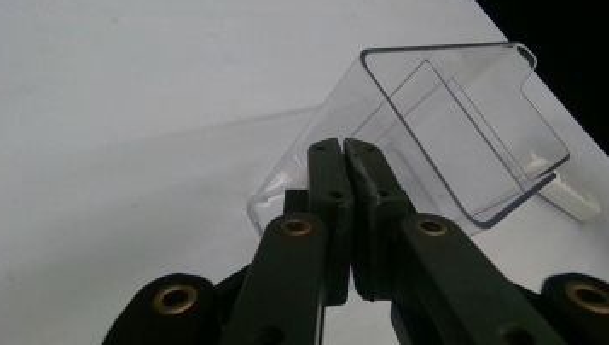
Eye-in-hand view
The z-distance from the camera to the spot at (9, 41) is 16.9 centimeters.
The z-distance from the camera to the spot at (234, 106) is 21.0 centimeters.
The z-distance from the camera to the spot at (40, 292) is 13.1 centimeters.
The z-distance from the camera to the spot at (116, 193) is 15.8 centimeters.
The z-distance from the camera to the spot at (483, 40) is 43.9 centimeters.
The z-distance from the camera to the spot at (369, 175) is 9.0 centimeters.
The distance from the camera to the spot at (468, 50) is 15.2 centimeters.
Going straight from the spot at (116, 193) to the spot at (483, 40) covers 44.3 centimeters.
